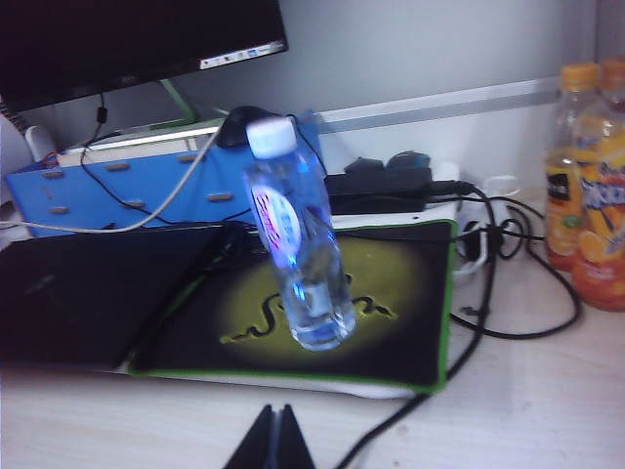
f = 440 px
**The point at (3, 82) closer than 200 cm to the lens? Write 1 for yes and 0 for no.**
1

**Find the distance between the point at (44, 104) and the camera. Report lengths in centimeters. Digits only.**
76

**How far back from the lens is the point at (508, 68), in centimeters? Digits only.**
64

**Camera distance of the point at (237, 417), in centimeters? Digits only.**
41

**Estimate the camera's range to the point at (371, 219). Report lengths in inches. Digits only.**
22

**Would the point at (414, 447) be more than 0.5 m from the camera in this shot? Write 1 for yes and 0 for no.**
0

